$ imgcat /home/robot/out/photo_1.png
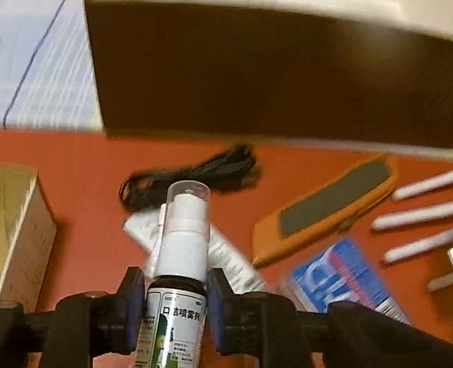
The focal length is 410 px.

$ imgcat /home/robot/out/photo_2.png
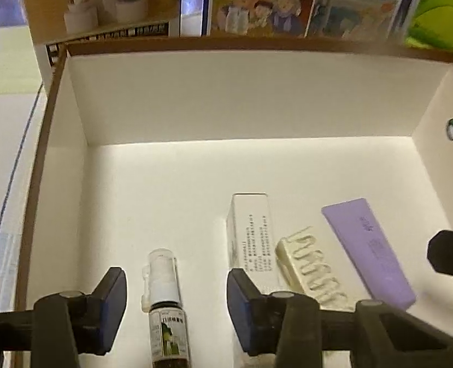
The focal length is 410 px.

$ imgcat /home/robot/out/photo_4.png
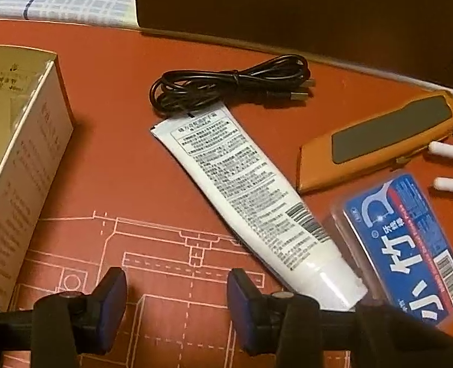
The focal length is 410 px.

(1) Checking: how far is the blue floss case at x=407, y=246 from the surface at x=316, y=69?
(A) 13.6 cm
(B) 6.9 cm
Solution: (A) 13.6 cm
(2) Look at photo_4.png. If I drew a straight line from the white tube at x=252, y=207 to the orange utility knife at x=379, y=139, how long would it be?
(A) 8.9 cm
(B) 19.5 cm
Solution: (A) 8.9 cm
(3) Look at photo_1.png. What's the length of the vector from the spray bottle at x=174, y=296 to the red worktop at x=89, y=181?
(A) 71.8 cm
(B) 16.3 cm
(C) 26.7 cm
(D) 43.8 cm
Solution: (B) 16.3 cm
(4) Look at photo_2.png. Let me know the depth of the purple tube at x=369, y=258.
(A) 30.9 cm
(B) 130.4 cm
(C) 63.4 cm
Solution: (A) 30.9 cm
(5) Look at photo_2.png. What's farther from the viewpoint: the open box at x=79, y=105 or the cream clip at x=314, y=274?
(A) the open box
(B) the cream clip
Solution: (A) the open box
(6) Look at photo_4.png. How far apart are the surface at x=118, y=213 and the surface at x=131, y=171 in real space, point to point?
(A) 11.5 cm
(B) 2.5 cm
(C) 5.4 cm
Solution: (B) 2.5 cm
